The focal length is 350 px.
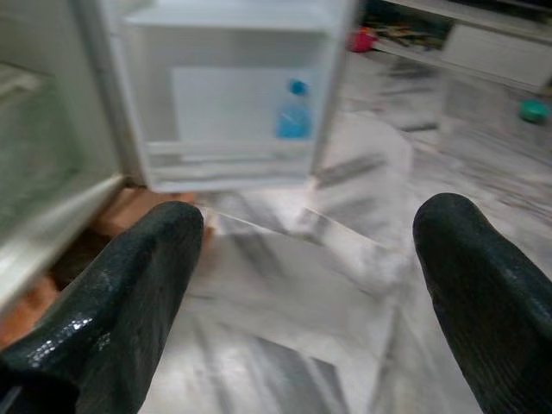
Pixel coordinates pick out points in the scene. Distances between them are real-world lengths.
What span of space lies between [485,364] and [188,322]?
0.853 metres

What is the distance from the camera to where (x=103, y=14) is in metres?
0.537

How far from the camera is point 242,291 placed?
0.912m

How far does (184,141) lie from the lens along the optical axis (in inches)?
28.21

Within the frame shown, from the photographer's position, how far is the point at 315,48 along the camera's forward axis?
560mm

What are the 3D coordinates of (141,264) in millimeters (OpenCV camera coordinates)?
(-26, 12, 69)

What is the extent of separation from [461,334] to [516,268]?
0.021m

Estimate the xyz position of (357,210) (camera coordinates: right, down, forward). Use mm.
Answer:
(276, 21, 1168)

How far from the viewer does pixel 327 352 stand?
2.755 ft

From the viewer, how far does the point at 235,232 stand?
3.393 ft

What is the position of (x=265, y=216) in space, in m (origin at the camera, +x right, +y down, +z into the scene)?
(-0.030, 0.041, 1.094)

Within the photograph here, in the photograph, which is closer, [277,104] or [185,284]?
[185,284]

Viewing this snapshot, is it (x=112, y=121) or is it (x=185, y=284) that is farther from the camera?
(x=112, y=121)

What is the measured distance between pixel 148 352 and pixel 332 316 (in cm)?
88.4

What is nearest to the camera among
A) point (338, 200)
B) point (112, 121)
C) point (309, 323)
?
point (112, 121)

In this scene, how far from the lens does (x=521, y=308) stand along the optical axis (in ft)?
0.200

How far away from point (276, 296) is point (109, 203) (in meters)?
0.469

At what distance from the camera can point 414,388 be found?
0.814 meters

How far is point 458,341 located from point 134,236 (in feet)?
0.252

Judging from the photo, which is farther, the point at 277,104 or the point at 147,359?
the point at 277,104

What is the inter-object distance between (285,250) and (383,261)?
29.6 cm

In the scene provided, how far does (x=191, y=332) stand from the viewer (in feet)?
2.719

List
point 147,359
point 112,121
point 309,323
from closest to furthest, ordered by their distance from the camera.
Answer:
point 147,359
point 112,121
point 309,323
